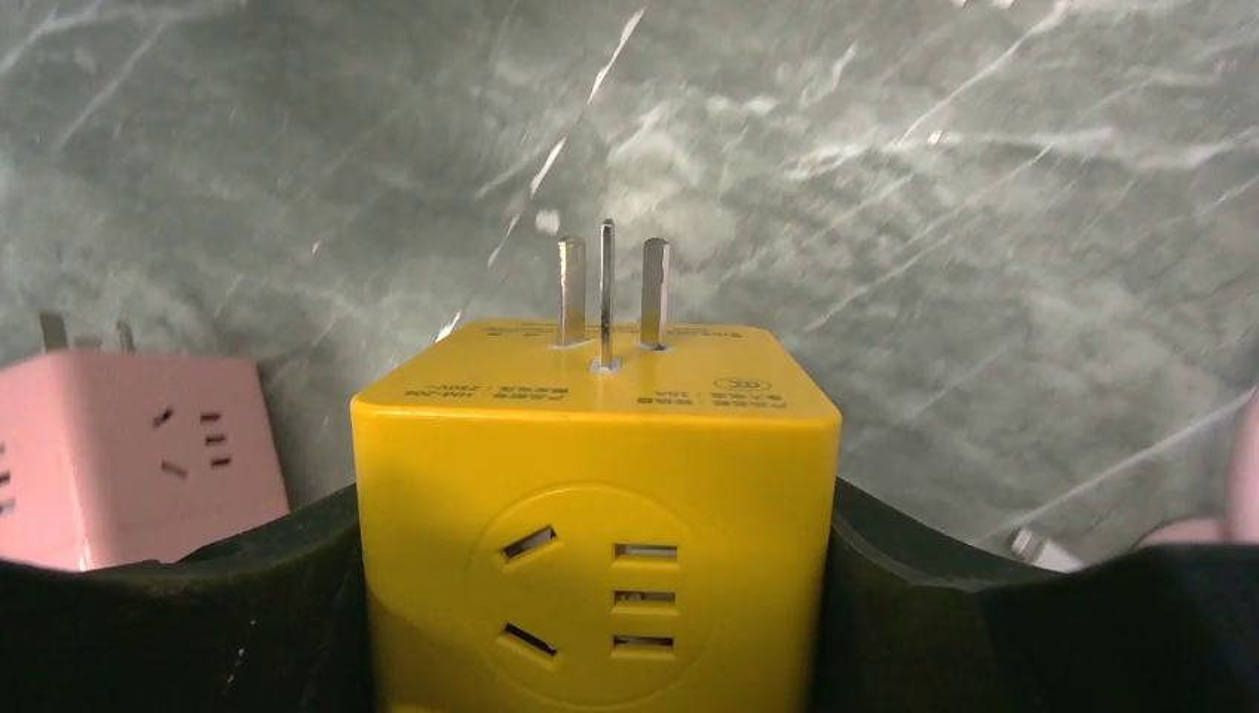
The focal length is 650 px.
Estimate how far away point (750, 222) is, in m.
0.175
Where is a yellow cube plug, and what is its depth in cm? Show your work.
Location: (594, 492)
Opposite edges: (355, 467), (836, 467)
Apparent span = 836 - 355 = 481 px
Real span ~ 5.9 cm
Distance from the camera = focal length * real span / apparent span = 650 * 5.9 / 481 = 8.0 cm
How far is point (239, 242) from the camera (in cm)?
19.8
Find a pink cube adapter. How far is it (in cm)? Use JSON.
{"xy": [135, 447], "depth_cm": 15.1}
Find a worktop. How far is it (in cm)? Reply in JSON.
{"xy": [921, 178], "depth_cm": 16.8}
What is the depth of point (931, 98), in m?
0.166
